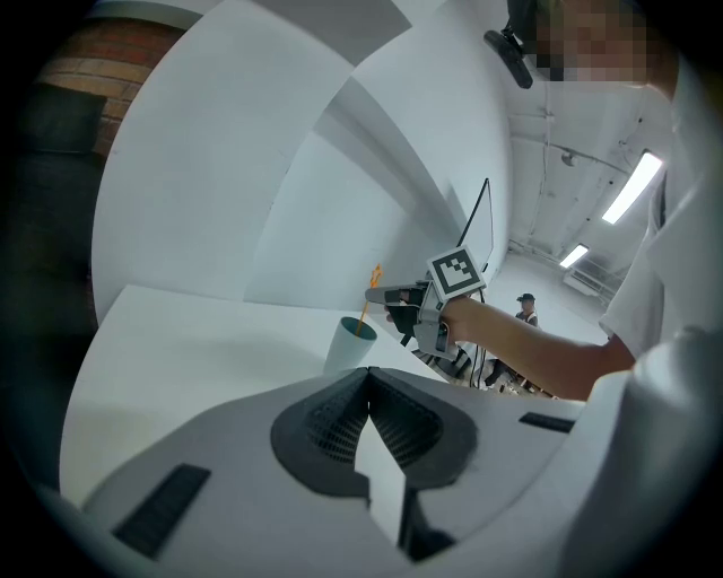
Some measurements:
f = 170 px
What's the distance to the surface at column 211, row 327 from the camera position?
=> 26.5 centimetres.
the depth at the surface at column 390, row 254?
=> I'd estimate 96.9 centimetres.
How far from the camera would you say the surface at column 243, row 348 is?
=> The camera is 27.1 centimetres from the surface at column 243, row 348.
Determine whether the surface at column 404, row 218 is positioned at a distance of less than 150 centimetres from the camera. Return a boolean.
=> True
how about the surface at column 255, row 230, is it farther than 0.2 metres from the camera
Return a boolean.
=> True
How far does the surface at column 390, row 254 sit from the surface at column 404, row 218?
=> Somewhere around 22.3 centimetres.
